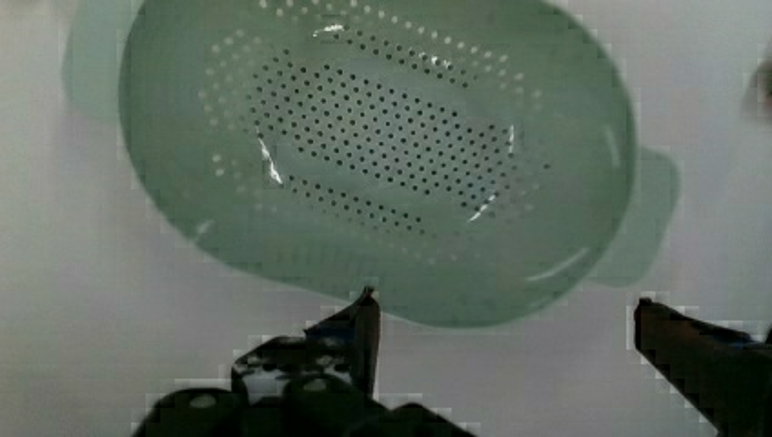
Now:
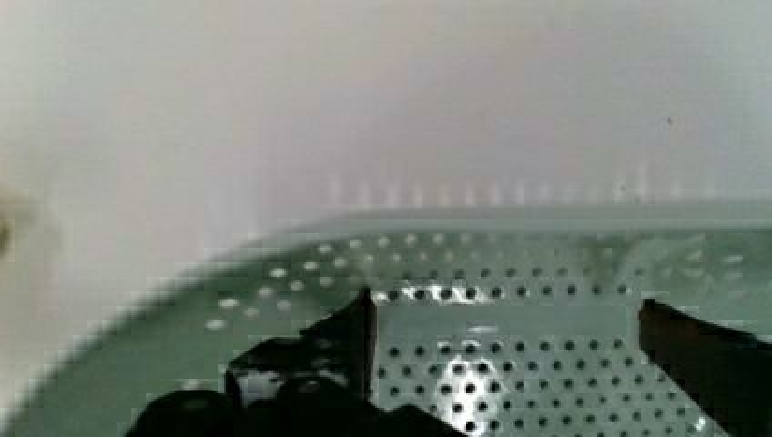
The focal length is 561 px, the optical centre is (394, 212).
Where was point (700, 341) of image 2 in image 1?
on the gripper
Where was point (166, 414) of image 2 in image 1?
on the gripper
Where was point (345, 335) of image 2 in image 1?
on the gripper
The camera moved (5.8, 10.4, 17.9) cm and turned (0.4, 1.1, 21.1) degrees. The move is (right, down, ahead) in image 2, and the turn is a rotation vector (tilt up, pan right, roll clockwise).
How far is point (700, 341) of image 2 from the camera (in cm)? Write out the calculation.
Same point in image 1: it moves with the camera, so can't triangulate
Depth ≈ 14.0 cm
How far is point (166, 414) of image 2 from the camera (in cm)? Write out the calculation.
Same point in image 1: it moves with the camera, so can't triangulate
Depth ≈ 9.5 cm
